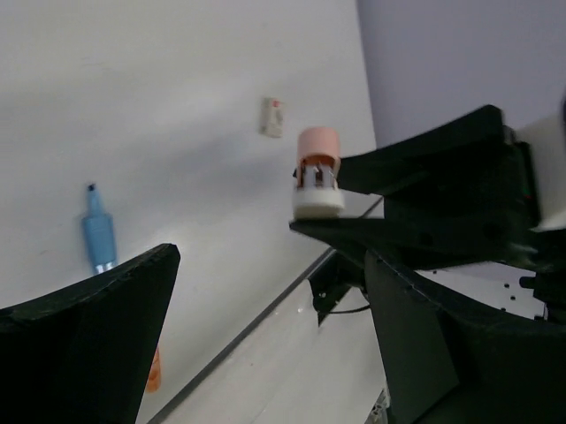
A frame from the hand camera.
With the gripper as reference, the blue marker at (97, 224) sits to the left.
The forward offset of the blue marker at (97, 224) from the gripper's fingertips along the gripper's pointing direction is 12.3 cm.
